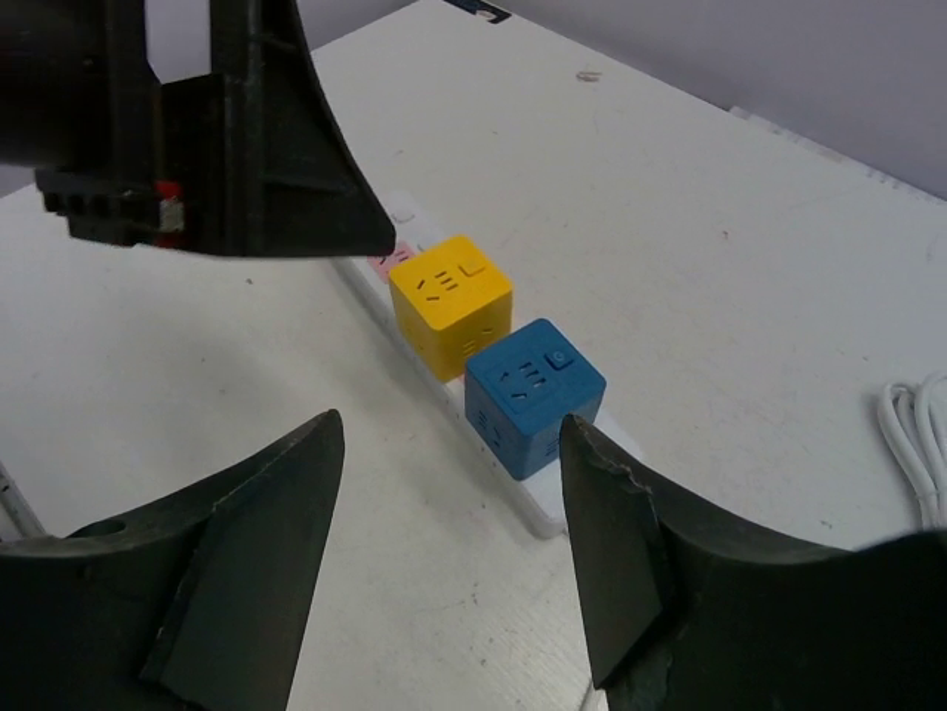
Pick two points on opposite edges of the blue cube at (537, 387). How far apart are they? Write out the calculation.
True span ≈ 7.5 cm
Edge pixels: (481, 433), (579, 354)
Span in pixels = √((579 - 481)² + (433 - 354)²) = 126 px
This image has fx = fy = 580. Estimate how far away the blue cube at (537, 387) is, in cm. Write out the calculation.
Depth = focal length × true span / span in pixels = 580 × 7.5 / 126 = 34.5 cm
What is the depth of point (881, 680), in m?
0.039
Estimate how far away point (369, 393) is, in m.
0.415
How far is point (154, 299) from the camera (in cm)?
46.1
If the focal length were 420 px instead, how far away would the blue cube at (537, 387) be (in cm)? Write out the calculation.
Depth = focal length × true span / span in pixels = 420 × 7.5 / 126 = 25.0 cm
